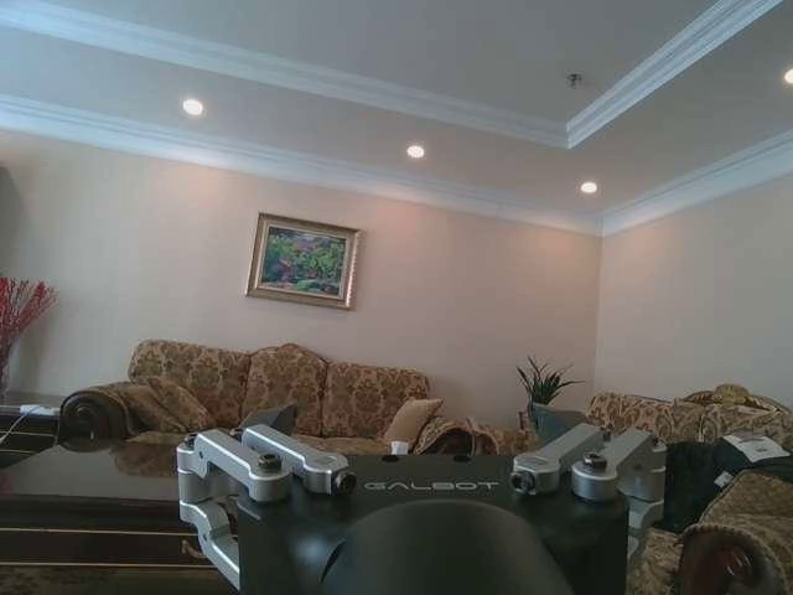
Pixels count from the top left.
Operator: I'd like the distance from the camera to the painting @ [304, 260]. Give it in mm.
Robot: 3631 mm
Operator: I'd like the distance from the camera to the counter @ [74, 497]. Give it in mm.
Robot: 1347 mm
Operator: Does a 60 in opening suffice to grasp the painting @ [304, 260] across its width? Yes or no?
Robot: Yes
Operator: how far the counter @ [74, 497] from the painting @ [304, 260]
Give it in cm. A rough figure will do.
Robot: 245 cm
